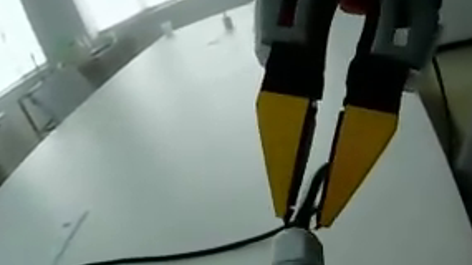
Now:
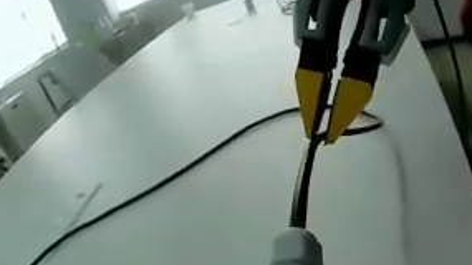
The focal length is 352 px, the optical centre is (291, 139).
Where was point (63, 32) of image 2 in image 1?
[43, 52]
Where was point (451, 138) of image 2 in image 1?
[437, 157]
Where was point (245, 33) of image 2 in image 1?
[224, 52]
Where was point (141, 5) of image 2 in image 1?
[119, 24]
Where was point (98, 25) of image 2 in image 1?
[77, 45]
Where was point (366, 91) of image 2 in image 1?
moved
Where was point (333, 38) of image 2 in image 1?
moved
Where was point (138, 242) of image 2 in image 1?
out of view
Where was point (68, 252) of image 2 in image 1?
out of view
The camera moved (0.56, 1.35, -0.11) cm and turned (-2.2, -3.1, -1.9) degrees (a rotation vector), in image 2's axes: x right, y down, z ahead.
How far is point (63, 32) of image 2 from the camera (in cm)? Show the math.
Same point in image 1: (43, 52)
Lens distortion: too large to triangulate
Depth ≈ 299.9 cm
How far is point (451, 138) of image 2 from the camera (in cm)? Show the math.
Same point in image 1: (437, 157)
Lens distortion: too large to triangulate
Depth ≈ 38.0 cm
